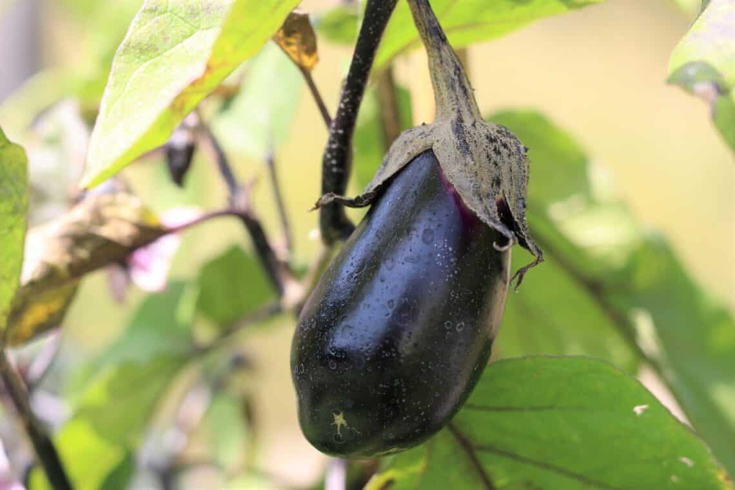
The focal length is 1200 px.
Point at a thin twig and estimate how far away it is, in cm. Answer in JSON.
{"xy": [249, 217], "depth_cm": 59.3}
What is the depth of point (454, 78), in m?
0.451
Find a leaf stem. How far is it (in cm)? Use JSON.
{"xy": [316, 95], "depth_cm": 51.9}
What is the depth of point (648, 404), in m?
0.502
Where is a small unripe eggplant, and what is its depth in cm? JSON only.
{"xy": [399, 320], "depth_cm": 42.5}
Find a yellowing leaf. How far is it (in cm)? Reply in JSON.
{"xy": [75, 257], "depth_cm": 56.6}
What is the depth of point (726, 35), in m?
0.421
